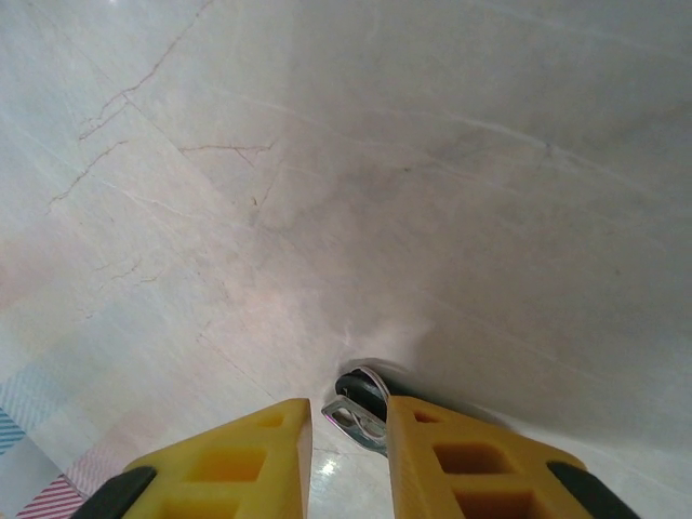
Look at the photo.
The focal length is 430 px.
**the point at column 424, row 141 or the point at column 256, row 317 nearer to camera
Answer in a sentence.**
Looking at the point at column 424, row 141 and the point at column 256, row 317, what sits nearer the lens is the point at column 424, row 141.

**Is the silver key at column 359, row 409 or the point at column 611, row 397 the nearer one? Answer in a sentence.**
The nearer to the camera, of the silver key at column 359, row 409 and the point at column 611, row 397, is the point at column 611, row 397.

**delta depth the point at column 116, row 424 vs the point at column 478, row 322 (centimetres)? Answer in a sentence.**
The front-to-back separation from the point at column 478, row 322 back to the point at column 116, row 424 is 19.7 cm.

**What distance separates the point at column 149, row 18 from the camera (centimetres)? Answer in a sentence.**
The image puts the point at column 149, row 18 at a depth of 7.9 cm.

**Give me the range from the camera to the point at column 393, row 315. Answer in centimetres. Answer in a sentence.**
Looking through the camera, the point at column 393, row 315 is about 8.9 cm away.

